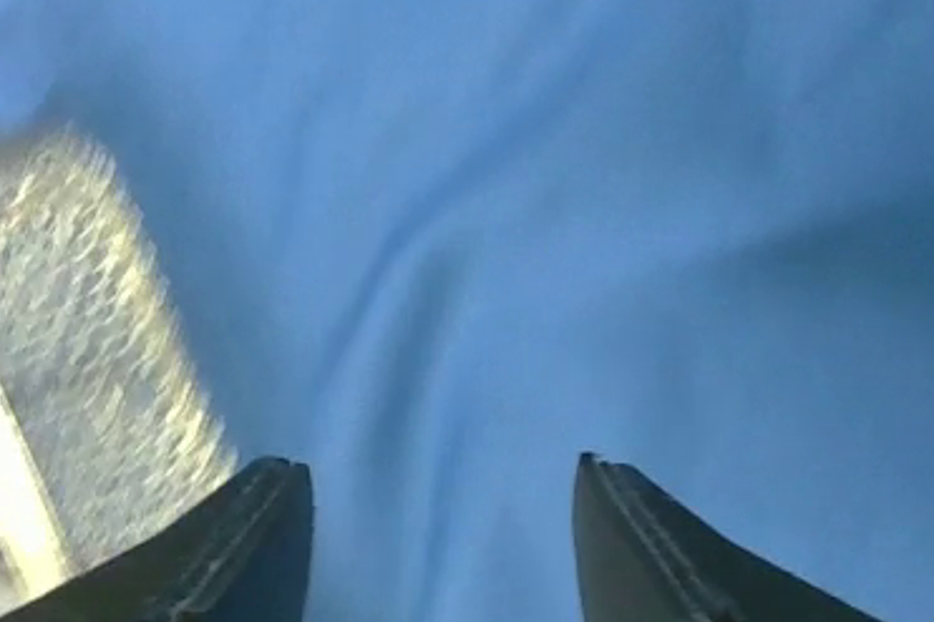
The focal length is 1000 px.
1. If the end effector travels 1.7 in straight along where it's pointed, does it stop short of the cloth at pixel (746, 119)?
yes
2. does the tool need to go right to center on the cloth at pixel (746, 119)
yes
